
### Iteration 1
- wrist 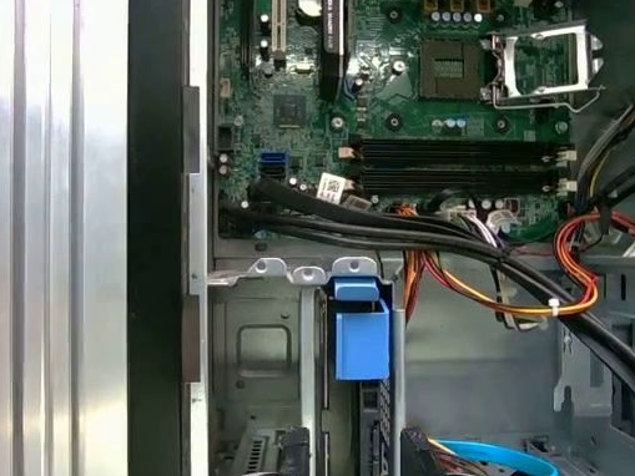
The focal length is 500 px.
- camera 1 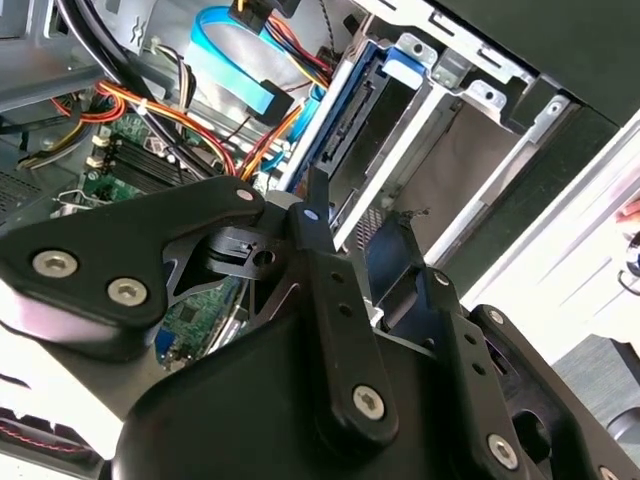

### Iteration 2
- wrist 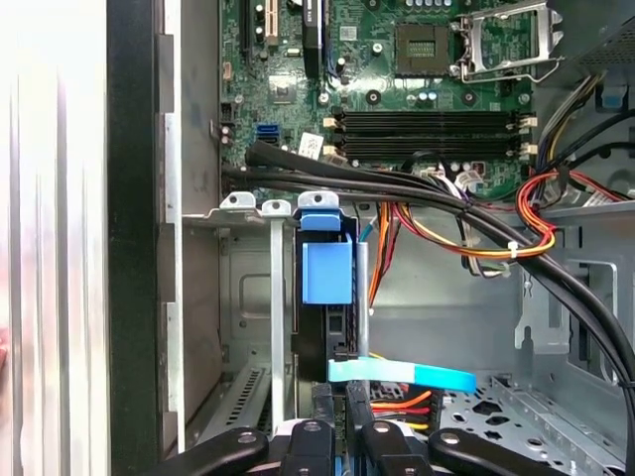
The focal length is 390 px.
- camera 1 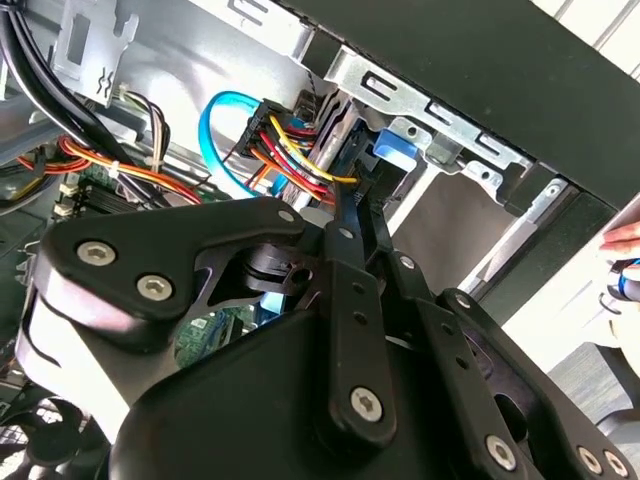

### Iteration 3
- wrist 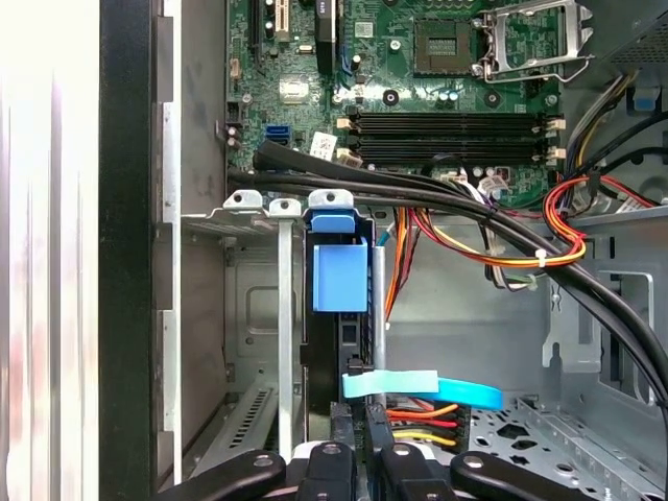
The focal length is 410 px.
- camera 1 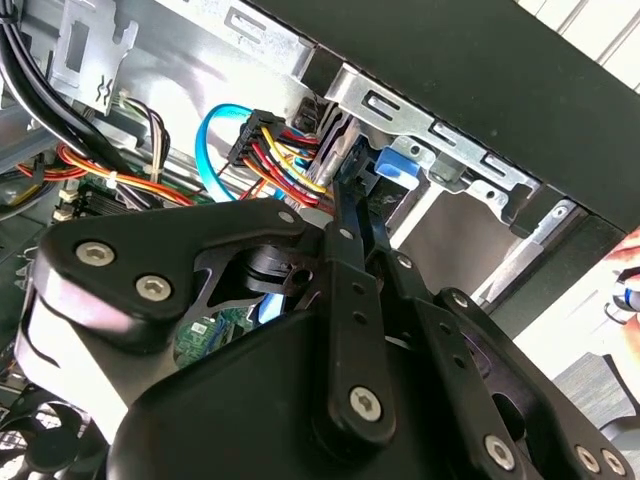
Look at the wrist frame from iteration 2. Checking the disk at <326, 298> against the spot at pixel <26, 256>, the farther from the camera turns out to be the spot at pixel <26, 256>.
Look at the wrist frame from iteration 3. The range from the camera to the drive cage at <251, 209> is 16.2 cm.
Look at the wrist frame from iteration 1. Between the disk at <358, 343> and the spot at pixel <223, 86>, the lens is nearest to the disk at <358, 343>.
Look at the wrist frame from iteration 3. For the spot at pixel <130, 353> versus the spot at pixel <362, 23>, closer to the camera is the spot at pixel <130, 353>.
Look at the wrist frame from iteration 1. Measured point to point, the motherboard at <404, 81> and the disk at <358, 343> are 21.3 cm apart.
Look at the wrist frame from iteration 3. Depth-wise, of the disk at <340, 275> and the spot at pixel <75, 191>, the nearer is the disk at <340, 275>.
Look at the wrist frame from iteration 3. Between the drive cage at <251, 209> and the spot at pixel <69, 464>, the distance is 29.5 cm.
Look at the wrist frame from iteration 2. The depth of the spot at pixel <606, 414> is 23.2 cm.
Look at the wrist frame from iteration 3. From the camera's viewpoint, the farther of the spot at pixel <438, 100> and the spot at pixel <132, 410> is the spot at pixel <438, 100>.
